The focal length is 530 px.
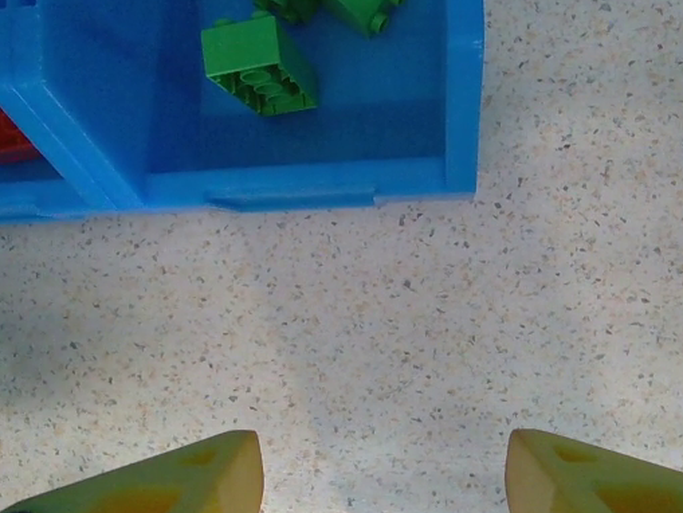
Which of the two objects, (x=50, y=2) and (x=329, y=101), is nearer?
(x=50, y=2)

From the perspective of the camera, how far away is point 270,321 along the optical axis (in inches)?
10.89

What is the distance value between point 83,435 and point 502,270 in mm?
244

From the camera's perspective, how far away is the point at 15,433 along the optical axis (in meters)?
0.307

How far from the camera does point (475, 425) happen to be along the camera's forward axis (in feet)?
0.835

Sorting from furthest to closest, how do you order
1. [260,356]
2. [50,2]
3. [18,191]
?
[260,356] → [18,191] → [50,2]

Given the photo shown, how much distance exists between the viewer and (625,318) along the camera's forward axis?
24.1 centimetres

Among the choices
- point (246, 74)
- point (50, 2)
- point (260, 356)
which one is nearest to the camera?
point (50, 2)

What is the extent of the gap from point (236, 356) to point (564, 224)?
17.9cm

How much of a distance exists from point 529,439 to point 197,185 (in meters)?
0.180

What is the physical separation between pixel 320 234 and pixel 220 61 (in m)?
0.097

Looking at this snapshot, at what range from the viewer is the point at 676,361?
0.773ft

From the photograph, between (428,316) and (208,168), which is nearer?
(428,316)

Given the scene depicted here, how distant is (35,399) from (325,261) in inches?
7.29

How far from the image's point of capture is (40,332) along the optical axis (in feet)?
0.998

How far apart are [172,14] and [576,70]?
0.196 metres

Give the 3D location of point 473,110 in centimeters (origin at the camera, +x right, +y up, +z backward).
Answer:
(4.3, 4.7, -16.8)

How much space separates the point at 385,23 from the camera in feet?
0.840

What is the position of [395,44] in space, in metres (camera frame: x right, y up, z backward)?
(0.027, 0.106, -0.262)

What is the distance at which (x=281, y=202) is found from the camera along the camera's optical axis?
24.1 cm

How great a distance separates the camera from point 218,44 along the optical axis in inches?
8.25

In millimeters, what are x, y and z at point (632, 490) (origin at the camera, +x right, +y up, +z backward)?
(39, -32, -67)
